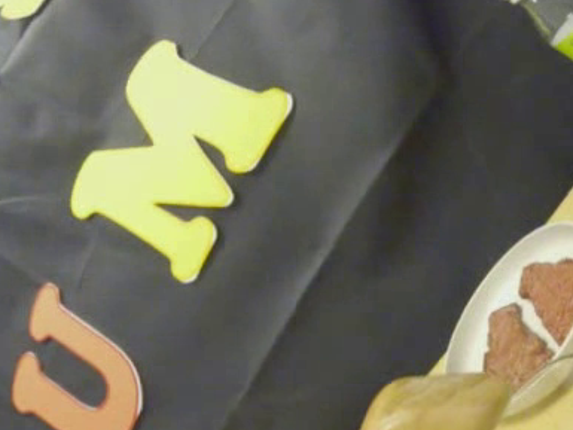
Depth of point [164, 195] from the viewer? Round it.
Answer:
About 0.71 metres.
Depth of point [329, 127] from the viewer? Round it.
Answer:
About 0.65 metres.
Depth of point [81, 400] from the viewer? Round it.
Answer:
About 0.73 metres.
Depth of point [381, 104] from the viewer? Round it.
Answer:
About 0.63 metres.
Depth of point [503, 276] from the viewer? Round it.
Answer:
About 0.49 metres.
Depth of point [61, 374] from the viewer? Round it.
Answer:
About 0.74 metres.
